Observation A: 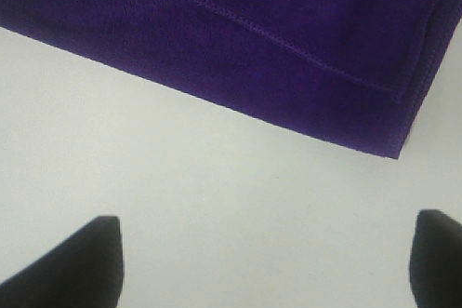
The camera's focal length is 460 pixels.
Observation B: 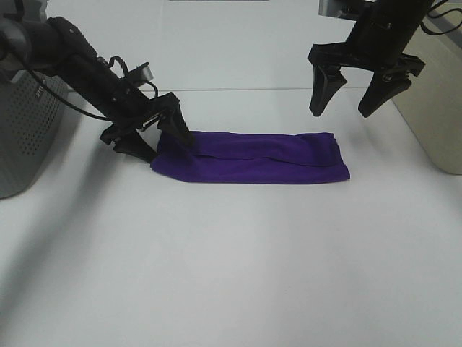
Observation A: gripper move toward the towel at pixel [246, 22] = left: 6 millimetres / up: 36 millimetres / forward: 145 millimetres
